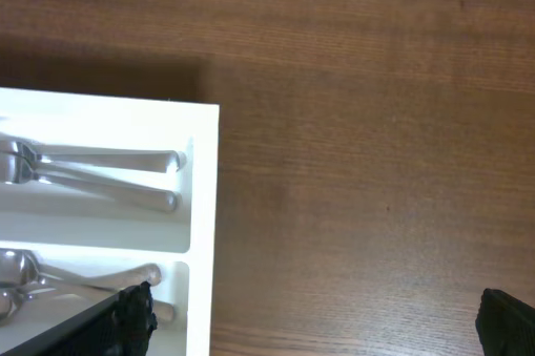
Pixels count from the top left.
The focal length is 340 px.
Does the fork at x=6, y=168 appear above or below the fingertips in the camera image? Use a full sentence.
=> The fork at x=6, y=168 appears above the fingertips in the camera image.
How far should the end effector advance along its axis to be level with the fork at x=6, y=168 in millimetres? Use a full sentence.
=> The approach-axis offset between the TCP and the fork at x=6, y=168 is 203 millimeters.
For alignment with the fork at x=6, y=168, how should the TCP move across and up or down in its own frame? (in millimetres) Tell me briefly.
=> It's 274 millimeters to the left and 45 millimeters down.
